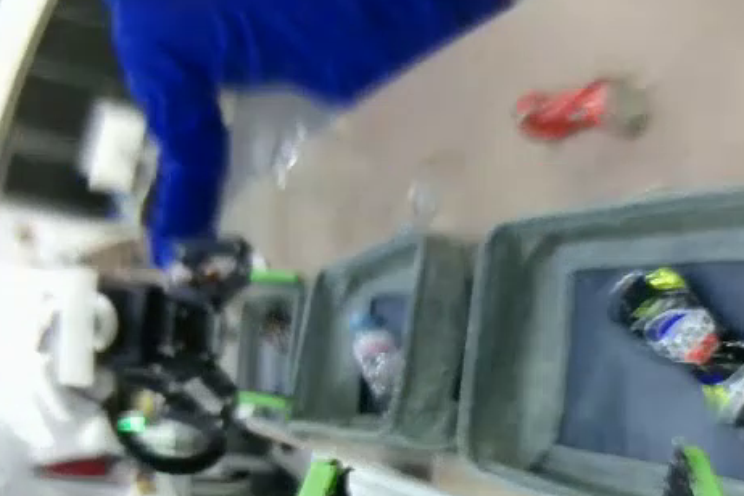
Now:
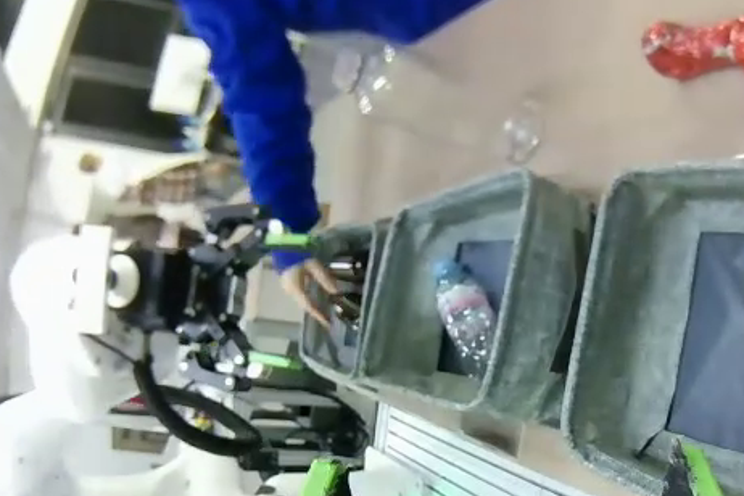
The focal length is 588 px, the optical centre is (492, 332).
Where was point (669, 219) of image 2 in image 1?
[543, 261]
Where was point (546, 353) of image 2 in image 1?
[446, 384]
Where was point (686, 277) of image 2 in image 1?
[562, 309]
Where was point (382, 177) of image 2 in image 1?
[305, 243]
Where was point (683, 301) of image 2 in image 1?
[561, 330]
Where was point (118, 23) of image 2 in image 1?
[52, 94]
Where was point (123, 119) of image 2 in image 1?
[61, 193]
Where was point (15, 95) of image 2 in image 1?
out of view
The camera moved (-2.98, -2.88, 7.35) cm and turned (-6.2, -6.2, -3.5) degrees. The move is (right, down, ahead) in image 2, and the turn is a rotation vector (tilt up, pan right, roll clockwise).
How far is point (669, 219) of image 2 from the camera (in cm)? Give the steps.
Match in image 1: (543, 261)
Lens distortion: too large to triangulate
Depth by eye ≈ 45.7 cm
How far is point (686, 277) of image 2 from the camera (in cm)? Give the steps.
Match in image 1: (562, 309)
Lens distortion: too large to triangulate
Depth by eye ≈ 45.1 cm
